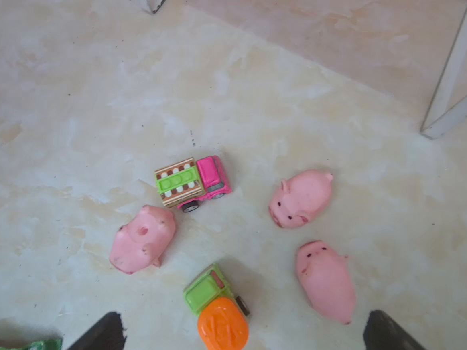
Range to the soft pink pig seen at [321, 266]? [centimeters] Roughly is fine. Around 17 centimeters.
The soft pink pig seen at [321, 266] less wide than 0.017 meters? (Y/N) N.
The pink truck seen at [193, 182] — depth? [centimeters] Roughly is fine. 19 centimeters from the camera.
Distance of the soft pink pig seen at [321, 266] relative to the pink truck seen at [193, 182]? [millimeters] About 99 millimeters apart.
